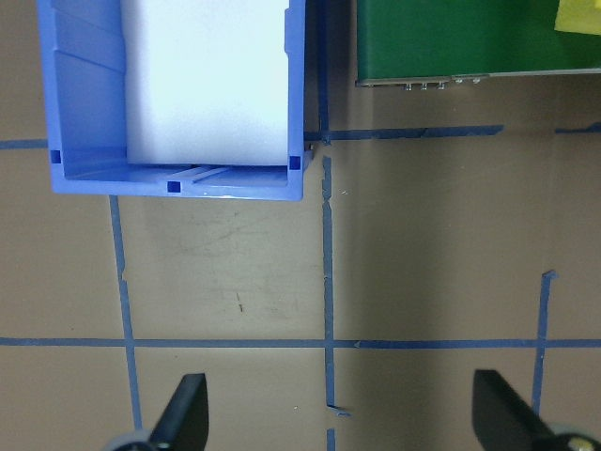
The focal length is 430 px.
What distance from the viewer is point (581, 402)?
50.2cm

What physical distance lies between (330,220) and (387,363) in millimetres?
183

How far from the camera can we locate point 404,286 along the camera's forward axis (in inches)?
19.33

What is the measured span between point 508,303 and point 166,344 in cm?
40.2

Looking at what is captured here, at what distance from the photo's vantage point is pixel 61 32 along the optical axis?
0.340 m

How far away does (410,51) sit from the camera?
37.3cm

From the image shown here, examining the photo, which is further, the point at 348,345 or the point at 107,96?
the point at 348,345

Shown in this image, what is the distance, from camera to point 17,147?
492mm

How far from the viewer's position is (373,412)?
52.5cm

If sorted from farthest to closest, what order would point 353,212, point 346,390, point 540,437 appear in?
point 346,390, point 353,212, point 540,437

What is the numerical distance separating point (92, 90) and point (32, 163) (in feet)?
0.560

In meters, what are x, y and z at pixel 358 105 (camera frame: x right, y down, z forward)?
(0.057, -0.126, 0.455)

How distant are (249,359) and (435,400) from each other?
22.7 cm

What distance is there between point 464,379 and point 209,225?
0.345m

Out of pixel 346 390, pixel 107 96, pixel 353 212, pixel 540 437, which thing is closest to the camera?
pixel 540 437

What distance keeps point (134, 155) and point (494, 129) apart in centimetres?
37.3

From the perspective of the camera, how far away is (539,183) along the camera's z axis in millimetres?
458

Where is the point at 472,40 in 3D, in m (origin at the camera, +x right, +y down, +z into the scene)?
(0.143, -0.157, 0.368)

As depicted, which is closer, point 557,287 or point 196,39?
point 196,39

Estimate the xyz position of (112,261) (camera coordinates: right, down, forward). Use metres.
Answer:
(-0.226, 0.042, 0.511)

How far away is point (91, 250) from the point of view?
510mm

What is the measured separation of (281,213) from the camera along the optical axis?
48.5cm
